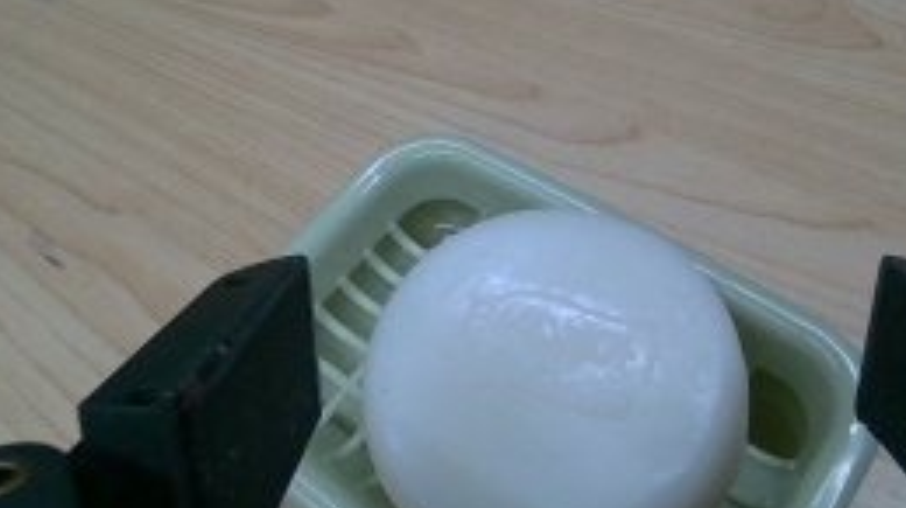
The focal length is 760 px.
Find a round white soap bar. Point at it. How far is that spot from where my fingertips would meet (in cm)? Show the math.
Where the fingertips would meet: at (587, 320), depth ≈ 11.2 cm
Round white soap bar: at (557, 394), depth ≈ 12.0 cm
Forward = object depth − fingertip depth = 12.0 − 11.2 = 0.8 cm
Right of the fingertips ≈ -0.4 cm
Down from the fingertips ≈ 1.2 cm
Total distance = √(forward² + right² + down²) = √(0.8² + (-0.4)² + 1.2²) = 1.5 cm
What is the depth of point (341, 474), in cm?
14.7
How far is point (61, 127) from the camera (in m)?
0.240
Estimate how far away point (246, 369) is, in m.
0.075
